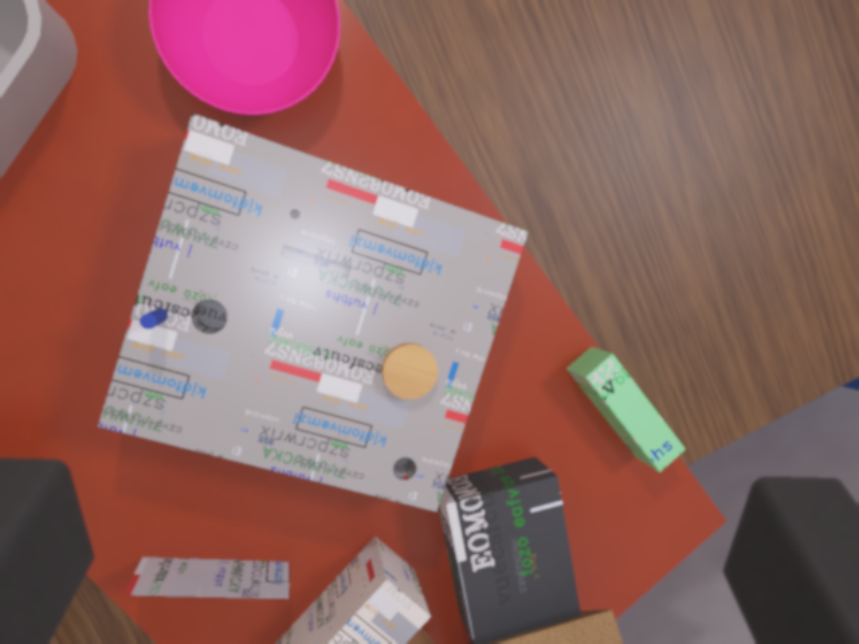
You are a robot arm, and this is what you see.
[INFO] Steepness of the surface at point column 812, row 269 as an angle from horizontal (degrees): 0 deg
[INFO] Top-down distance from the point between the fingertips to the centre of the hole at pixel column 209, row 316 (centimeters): 6.0 cm
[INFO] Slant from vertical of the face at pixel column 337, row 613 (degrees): 0 deg
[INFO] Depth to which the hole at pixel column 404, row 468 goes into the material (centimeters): 2.7 cm
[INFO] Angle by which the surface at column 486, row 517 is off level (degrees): 0 deg
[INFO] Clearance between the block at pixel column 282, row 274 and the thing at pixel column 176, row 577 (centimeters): 7.6 cm
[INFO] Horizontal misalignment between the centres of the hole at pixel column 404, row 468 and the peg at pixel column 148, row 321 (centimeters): 16.0 cm
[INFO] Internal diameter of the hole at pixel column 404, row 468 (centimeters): 1.4 cm
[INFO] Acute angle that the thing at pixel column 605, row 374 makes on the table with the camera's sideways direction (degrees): 51 deg
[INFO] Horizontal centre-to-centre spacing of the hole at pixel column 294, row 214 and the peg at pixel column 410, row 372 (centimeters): 10.7 cm
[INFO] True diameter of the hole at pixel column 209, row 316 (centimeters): 1.9 cm
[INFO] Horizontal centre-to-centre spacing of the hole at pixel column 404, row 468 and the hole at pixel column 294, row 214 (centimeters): 15.7 cm
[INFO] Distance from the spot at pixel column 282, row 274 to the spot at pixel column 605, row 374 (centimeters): 21.5 cm
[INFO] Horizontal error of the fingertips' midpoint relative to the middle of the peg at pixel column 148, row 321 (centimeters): 8.5 cm
